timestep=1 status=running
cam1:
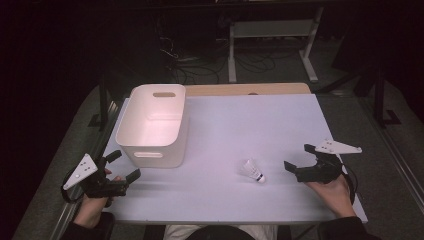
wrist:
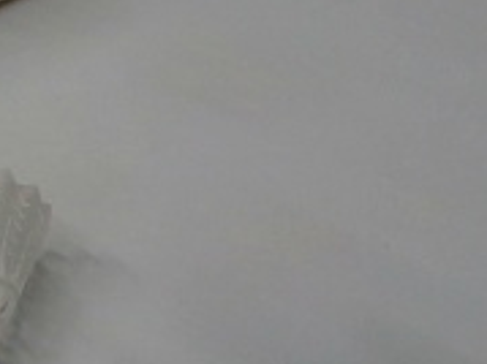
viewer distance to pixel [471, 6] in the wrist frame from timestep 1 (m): 0.35
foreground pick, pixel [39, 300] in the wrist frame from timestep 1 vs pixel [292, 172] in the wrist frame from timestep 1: pixel [39, 300] in the wrist frame from timestep 1
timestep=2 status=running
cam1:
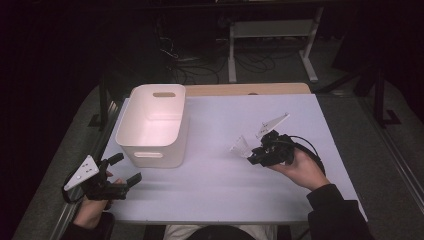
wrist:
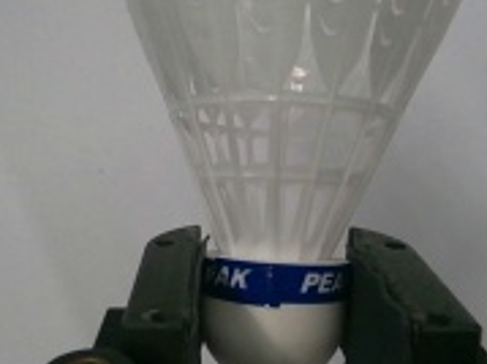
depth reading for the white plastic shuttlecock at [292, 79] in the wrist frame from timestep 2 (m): 0.07
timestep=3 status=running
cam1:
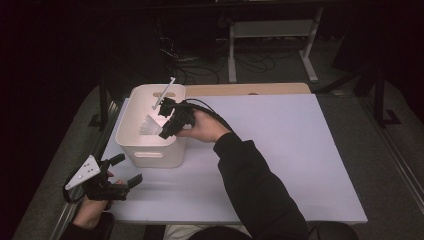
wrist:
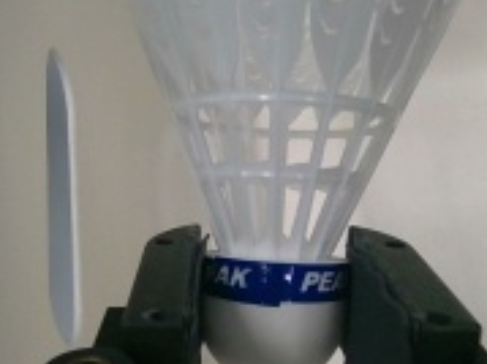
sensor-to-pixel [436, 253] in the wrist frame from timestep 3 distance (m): 0.25
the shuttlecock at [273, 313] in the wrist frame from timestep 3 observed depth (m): 0.08
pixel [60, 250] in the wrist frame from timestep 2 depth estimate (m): 0.20
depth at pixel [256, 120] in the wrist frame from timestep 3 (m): 0.08
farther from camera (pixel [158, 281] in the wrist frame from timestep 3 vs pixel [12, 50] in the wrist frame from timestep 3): pixel [12, 50] in the wrist frame from timestep 3
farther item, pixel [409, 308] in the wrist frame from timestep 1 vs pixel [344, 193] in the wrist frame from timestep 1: pixel [344, 193] in the wrist frame from timestep 1
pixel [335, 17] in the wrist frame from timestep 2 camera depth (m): 0.07
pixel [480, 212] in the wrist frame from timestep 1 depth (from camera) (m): 0.22
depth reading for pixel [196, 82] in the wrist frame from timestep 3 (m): 0.08
